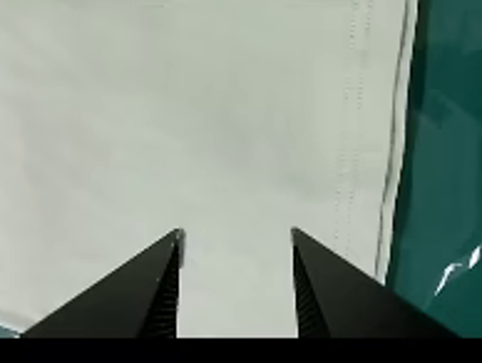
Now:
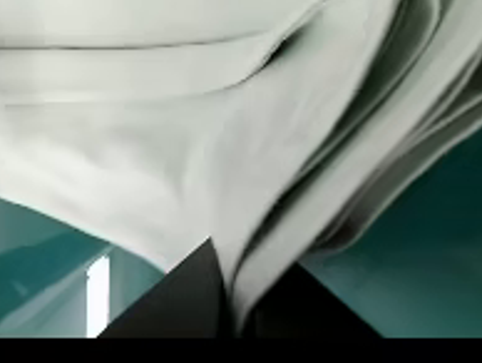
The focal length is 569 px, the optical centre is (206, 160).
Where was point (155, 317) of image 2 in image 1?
on the gripper
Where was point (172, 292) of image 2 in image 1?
on the gripper
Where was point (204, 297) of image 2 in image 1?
on the gripper
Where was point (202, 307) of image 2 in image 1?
on the gripper
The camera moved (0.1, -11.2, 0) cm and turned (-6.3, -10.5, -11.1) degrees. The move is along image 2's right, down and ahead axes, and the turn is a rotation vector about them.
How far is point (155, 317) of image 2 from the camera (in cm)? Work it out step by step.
Match in image 1: it moves with the camera, so can't triangulate
Depth: about 11.0 cm
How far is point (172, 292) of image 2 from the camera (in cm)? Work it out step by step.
Match in image 1: it moves with the camera, so can't triangulate
Depth: about 12.1 cm
